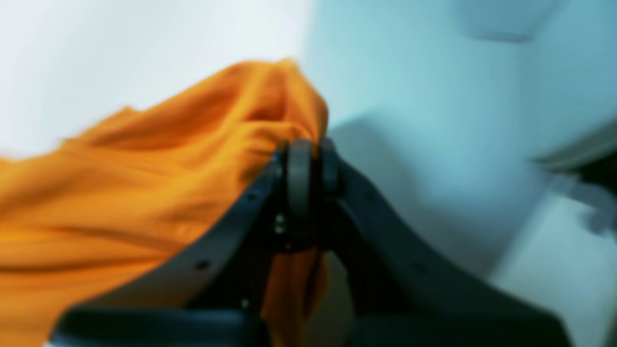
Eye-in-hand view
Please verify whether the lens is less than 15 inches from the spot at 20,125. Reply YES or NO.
YES.
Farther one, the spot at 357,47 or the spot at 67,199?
The spot at 357,47.
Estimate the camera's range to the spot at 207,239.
2.6 inches.
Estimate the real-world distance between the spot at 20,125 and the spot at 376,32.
11.1 inches.
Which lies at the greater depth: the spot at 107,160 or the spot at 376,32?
The spot at 376,32.
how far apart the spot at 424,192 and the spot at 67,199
8.6 inches.
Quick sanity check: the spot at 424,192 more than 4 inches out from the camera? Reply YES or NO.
YES.
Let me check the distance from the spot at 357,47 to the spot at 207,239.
7.6 inches.
